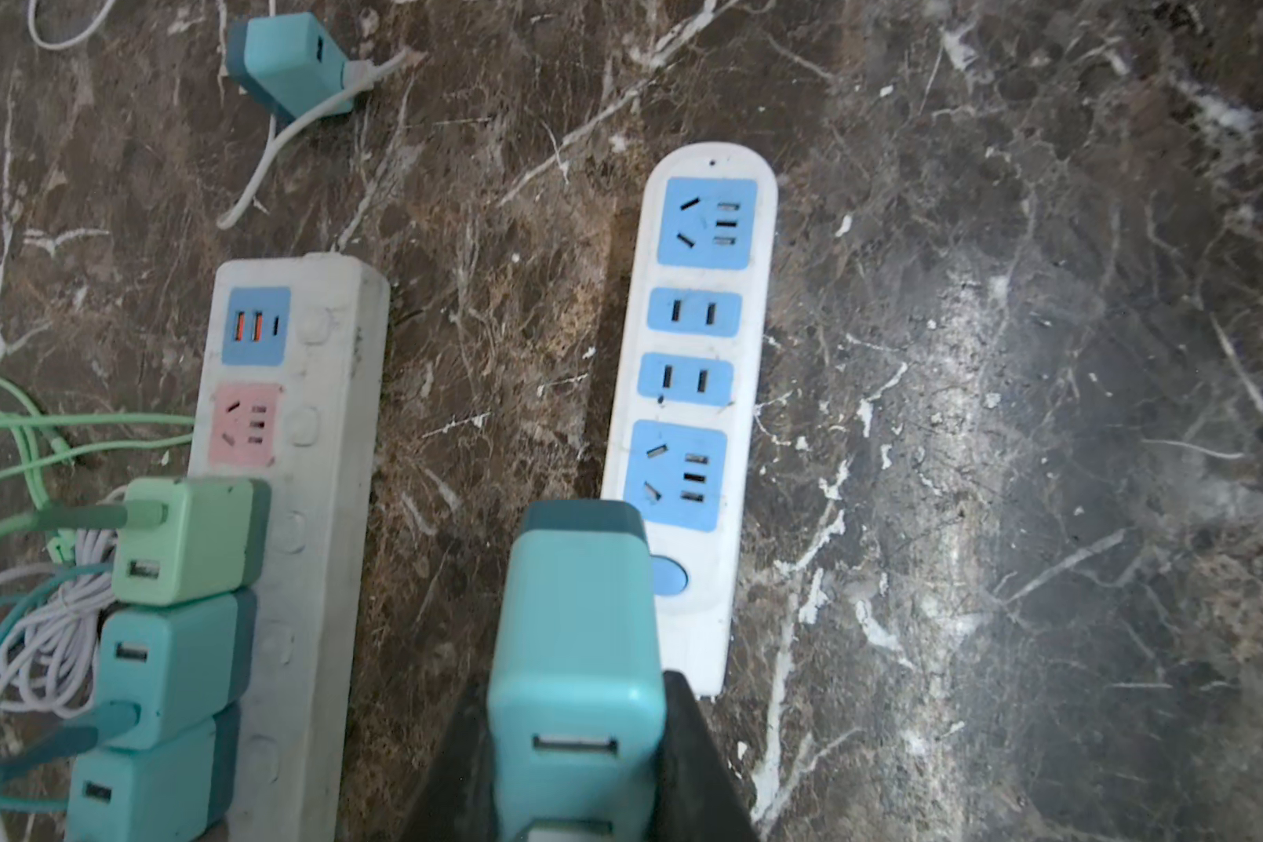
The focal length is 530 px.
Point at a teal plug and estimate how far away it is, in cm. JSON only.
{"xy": [576, 701], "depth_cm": 7.2}
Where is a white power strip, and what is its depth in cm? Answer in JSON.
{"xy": [697, 312], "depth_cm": 19.6}
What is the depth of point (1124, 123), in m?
0.20
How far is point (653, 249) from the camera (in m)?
0.20
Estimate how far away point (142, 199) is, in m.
0.31
